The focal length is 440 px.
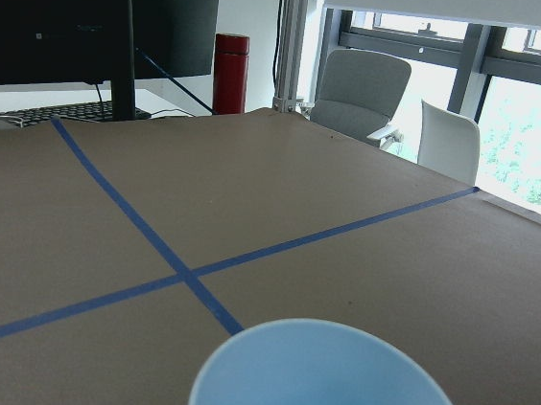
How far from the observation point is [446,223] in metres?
0.459

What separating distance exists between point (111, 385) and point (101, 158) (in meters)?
0.355

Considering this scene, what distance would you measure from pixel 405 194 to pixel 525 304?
21.1 cm

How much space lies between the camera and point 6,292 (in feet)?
0.946

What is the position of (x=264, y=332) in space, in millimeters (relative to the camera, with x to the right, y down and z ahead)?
(-3, 62, 211)

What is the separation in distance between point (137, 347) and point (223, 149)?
38.7 cm

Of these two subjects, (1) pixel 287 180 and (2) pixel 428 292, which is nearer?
(2) pixel 428 292

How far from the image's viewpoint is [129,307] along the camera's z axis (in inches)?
11.27

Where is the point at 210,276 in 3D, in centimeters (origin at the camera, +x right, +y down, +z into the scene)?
(-4.4, 5.4, 32.8)

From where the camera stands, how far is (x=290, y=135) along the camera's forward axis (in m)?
0.706

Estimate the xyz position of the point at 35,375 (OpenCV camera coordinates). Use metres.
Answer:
(-0.121, 0.089, 0.230)

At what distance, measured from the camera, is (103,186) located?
457mm

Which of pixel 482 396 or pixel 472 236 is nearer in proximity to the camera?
pixel 482 396

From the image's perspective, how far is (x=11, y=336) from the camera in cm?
25.3

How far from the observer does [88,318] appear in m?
0.273

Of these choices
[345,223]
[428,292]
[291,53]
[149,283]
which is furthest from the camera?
[291,53]

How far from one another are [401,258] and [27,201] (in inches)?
13.38

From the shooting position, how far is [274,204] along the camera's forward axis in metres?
0.458

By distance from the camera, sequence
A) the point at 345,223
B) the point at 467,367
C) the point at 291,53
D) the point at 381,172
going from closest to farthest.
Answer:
the point at 467,367
the point at 345,223
the point at 381,172
the point at 291,53

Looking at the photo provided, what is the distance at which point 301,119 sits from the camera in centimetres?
81.2

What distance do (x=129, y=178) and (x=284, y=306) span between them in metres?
0.261

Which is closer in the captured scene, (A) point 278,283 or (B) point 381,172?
(A) point 278,283

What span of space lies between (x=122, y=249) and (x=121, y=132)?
331mm
